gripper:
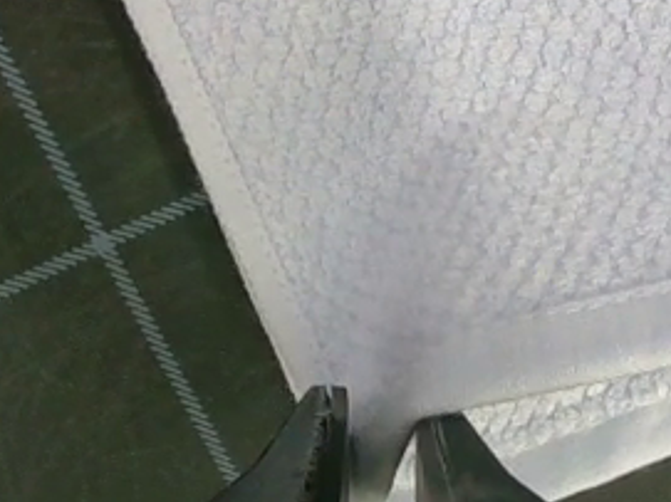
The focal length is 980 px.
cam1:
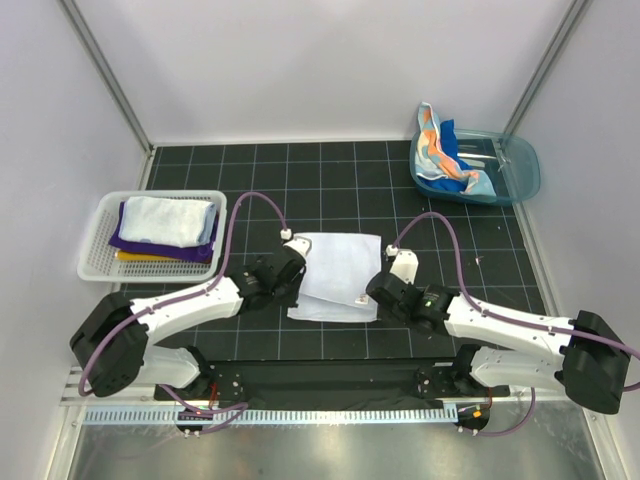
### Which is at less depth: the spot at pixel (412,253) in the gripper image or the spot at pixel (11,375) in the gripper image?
When the spot at pixel (412,253) in the gripper image and the spot at pixel (11,375) in the gripper image are compared by distance to the camera, the closer is the spot at pixel (412,253) in the gripper image.

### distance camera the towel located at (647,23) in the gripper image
In camera coordinates, the towel located at (647,23) in the gripper image has a depth of 6.4 inches.

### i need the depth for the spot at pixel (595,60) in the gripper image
The distance from the camera to the spot at pixel (595,60) in the gripper image is 6.4 inches.

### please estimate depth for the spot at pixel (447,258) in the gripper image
Relative to the camera, the spot at pixel (447,258) in the gripper image sits at a depth of 6.4 inches.

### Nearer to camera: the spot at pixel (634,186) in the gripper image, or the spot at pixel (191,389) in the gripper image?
Between the spot at pixel (634,186) in the gripper image and the spot at pixel (191,389) in the gripper image, the one closer to the camera is the spot at pixel (634,186) in the gripper image.

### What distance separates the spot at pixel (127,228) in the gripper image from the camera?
From the lens, the spot at pixel (127,228) in the gripper image is about 7.3 inches away.

